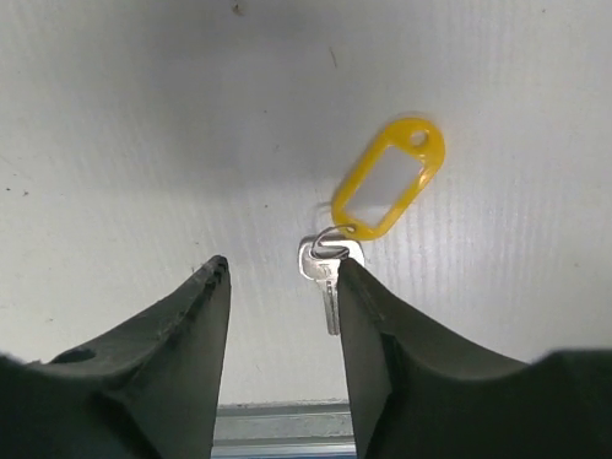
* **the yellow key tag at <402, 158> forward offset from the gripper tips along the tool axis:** 3.2 cm
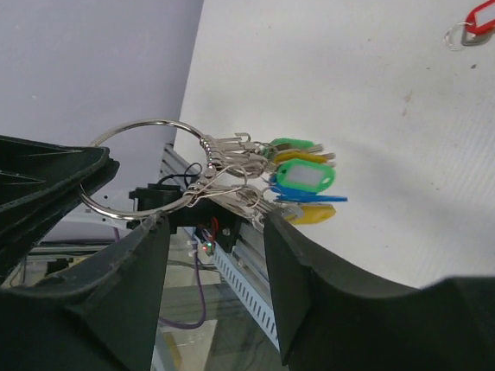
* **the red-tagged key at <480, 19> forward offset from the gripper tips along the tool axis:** 17.3 cm
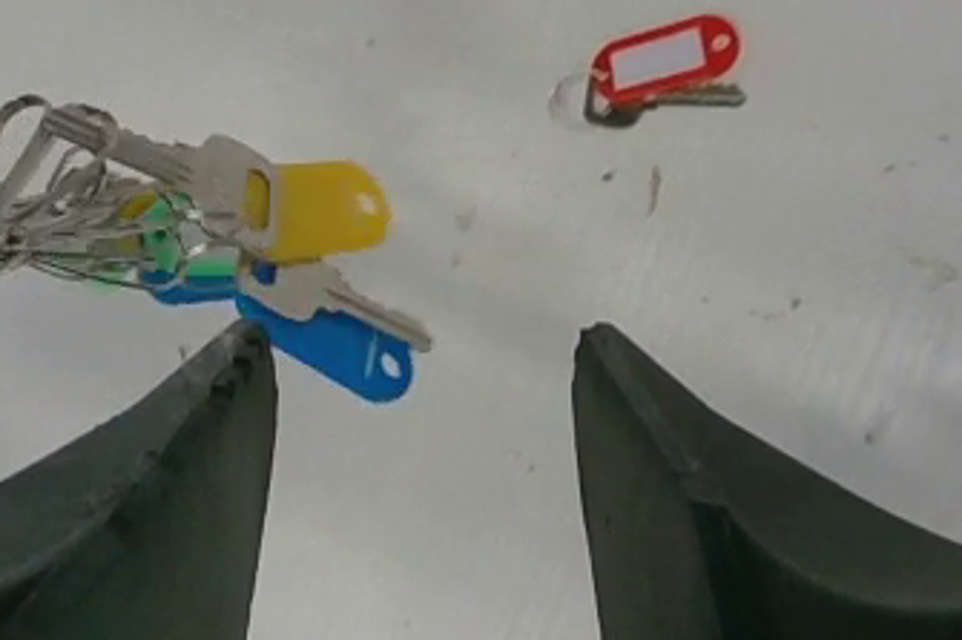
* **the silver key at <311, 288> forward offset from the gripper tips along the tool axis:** 5.7 cm
